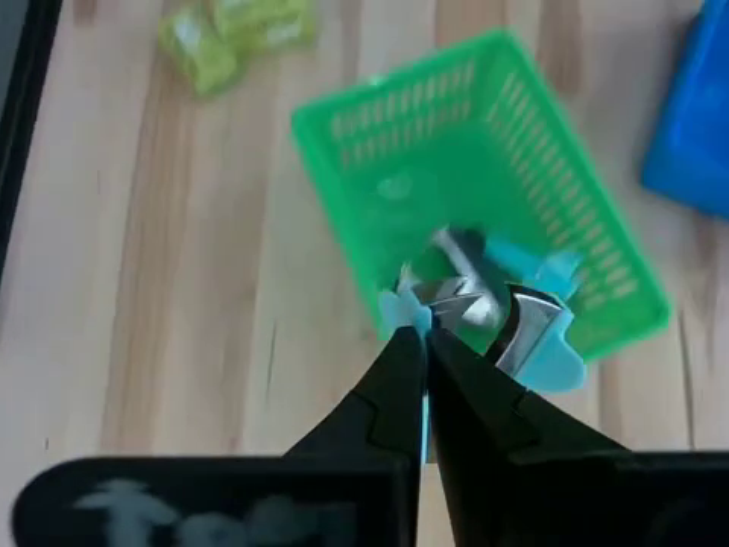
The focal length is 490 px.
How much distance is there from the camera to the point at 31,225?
27.9cm

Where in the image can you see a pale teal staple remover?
(553, 359)

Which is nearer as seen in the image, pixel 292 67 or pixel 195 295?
pixel 195 295

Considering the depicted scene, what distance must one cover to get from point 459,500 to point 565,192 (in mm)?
179

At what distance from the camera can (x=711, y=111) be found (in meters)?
0.268

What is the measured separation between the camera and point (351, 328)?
0.256m

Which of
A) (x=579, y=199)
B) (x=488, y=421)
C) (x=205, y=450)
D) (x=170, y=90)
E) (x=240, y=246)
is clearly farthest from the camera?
(x=170, y=90)

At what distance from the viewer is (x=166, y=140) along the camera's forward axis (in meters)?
0.286

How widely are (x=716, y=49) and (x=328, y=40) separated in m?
0.227

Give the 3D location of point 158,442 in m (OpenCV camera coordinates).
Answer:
(-0.102, 0.084, 0.249)

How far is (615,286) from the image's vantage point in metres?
0.211

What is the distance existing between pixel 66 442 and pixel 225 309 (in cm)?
10.2

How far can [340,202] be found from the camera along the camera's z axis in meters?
0.214

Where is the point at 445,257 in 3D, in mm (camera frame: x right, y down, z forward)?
(43, -8, 258)

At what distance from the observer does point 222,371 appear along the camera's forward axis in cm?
25.5

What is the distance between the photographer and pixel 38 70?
30.1cm

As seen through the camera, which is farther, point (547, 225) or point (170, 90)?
point (170, 90)

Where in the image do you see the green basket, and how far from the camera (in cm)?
[357,137], 24.8 cm

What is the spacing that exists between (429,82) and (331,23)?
0.330ft
